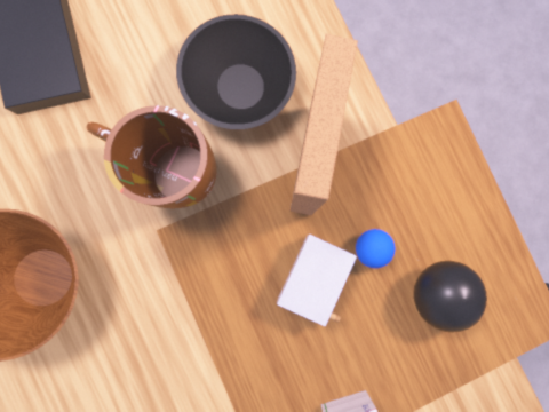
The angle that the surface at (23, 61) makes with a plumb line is 90 deg.
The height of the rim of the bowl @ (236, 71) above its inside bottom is 4.1 cm.
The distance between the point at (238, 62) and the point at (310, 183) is 22.9 cm.
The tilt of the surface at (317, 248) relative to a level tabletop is 0 deg.
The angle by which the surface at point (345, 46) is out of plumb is 90 deg.
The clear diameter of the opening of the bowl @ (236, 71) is 10.6 cm.
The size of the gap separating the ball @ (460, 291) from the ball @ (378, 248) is 3.1 cm.
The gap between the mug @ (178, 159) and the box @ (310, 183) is 7.5 cm.
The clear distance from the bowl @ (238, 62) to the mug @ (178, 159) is 1.4 cm.
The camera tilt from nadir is 5 deg.
